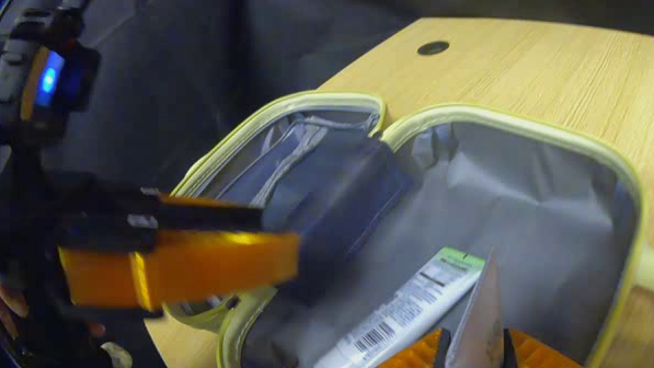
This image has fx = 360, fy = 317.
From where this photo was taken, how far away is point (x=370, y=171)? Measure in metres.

0.269 metres.

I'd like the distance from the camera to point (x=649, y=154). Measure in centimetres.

21.7 centimetres.

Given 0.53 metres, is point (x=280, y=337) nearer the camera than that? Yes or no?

Yes.

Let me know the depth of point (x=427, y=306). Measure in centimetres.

21.4 centimetres.

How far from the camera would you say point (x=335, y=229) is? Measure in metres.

0.261 metres.

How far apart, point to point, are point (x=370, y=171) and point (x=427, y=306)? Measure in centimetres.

12.0 centimetres.

